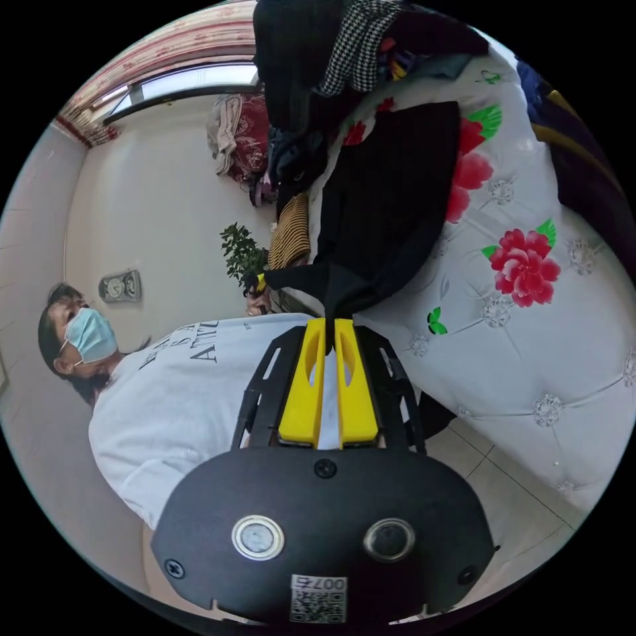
Between the point at (339, 187) and the point at (293, 221), which is further from where the shot was taken?
=> The point at (293, 221)
How far is the point at (459, 252) from where the picture was taken? Write numbers in words.
=> One hundred eighty-four millimetres
how far is the point at (438, 236) from the point at (177, 232) in real life
Write numbers in words.
=> One thousand seven hundred fifty-four millimetres
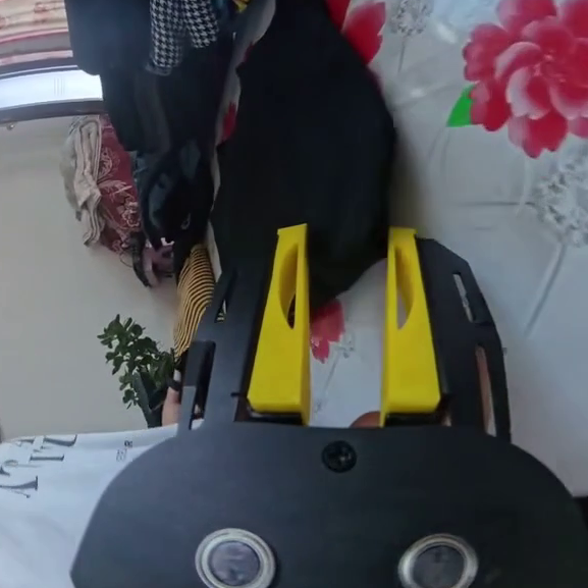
Between the point at (427, 189) and the point at (325, 354), which is further from where the shot was taken?
=> The point at (325, 354)
How far is the point at (158, 188) from where the picture was taken? Write numbers in words.
=> Six hundred seventy-nine millimetres
how far is the point at (532, 406) from the point at (540, 406) in real life
Write numbers in words.
=> Four millimetres
